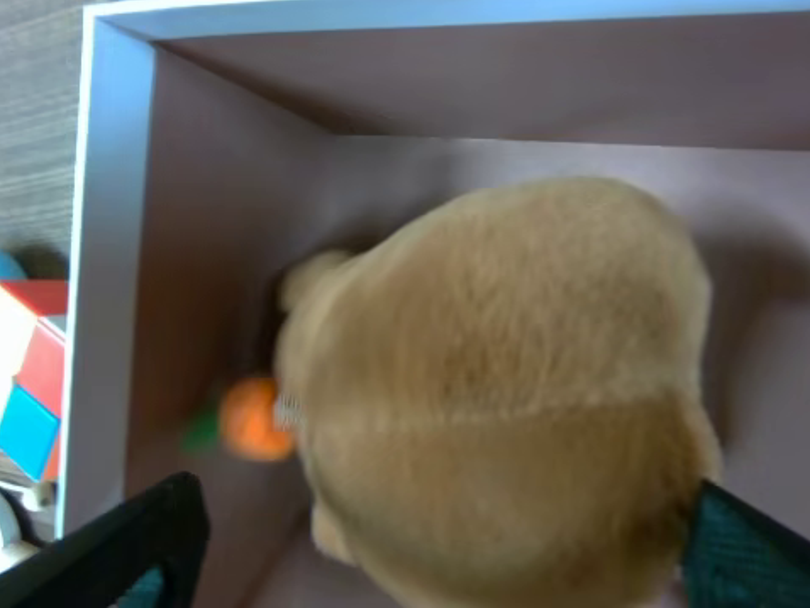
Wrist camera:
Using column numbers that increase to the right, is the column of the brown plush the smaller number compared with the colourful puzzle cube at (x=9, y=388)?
no
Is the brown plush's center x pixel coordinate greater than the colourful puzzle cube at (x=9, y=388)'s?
yes
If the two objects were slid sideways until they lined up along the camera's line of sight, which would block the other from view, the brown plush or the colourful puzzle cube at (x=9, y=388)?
the brown plush
